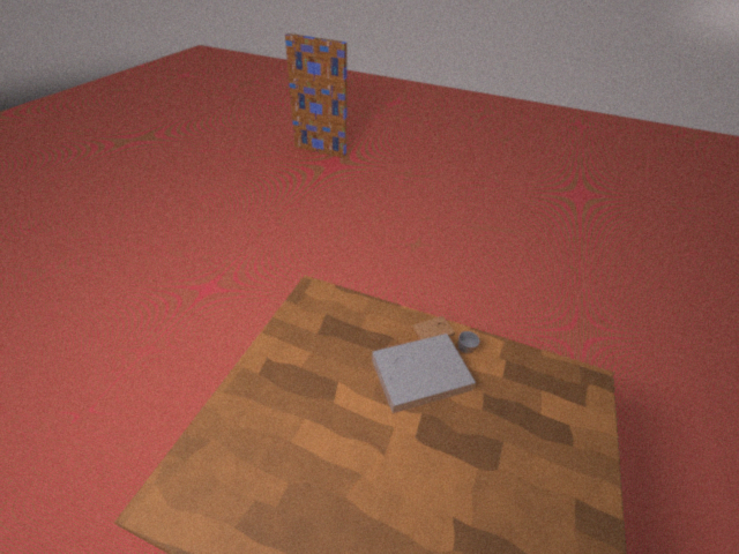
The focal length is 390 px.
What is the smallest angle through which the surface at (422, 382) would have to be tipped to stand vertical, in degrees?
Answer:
90°
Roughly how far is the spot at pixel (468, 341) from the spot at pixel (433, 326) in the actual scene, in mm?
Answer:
101 millimetres
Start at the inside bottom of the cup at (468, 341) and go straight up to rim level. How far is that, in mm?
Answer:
32 millimetres
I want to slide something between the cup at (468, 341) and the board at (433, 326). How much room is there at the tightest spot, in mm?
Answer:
24 millimetres
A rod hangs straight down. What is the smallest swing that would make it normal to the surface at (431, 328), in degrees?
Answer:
1°
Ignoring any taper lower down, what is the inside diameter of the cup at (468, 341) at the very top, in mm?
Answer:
51 millimetres
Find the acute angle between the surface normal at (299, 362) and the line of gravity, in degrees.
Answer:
0°
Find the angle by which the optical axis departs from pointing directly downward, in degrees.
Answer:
47°
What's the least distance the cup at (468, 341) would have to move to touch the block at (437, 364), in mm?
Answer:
21 millimetres
